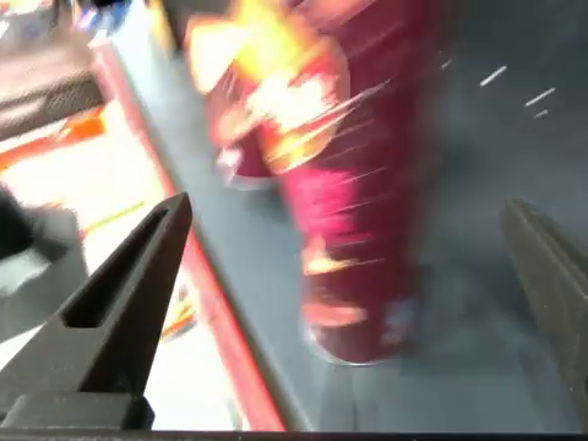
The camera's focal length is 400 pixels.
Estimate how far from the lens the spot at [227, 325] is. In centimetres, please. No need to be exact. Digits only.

26

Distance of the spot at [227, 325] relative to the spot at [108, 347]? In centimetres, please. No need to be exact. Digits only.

19

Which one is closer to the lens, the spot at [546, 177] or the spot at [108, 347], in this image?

spot at [108, 347]

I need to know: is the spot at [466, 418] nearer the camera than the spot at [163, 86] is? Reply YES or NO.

YES

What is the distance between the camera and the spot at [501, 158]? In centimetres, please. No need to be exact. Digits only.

33

